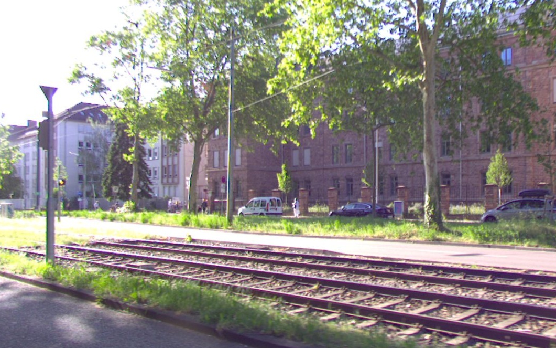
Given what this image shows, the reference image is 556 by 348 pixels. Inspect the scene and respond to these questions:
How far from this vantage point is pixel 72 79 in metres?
53.5

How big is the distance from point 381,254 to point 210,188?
5605 centimetres

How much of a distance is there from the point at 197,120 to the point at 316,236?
23037 millimetres

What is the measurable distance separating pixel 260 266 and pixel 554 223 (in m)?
15.0

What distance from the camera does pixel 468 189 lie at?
4761 centimetres

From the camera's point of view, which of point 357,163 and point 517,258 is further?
point 357,163

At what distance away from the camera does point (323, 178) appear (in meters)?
62.3

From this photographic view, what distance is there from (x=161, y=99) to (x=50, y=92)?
37613 millimetres

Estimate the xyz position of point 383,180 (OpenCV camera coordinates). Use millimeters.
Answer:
(10036, 594, 48912)

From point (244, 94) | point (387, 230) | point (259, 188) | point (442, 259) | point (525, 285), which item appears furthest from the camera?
point (259, 188)

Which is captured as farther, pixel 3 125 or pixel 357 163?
pixel 357 163

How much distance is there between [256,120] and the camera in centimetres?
4112

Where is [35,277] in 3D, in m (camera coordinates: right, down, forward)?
(-4.52, 1.91, 10.60)

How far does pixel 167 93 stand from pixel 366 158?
2193 centimetres

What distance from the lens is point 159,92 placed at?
182 feet

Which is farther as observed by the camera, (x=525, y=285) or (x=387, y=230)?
(x=387, y=230)

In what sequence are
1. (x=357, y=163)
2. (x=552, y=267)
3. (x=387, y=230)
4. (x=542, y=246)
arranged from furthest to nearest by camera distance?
(x=357, y=163) → (x=387, y=230) → (x=542, y=246) → (x=552, y=267)

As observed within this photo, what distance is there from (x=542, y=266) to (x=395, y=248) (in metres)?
7.14

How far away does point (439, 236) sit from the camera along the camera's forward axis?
2020cm

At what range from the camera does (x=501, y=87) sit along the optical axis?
833 inches

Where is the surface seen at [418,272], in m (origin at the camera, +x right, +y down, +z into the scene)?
(3.10, 2.11, 11.13)

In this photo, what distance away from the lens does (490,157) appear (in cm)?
4591

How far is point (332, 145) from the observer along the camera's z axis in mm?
61433
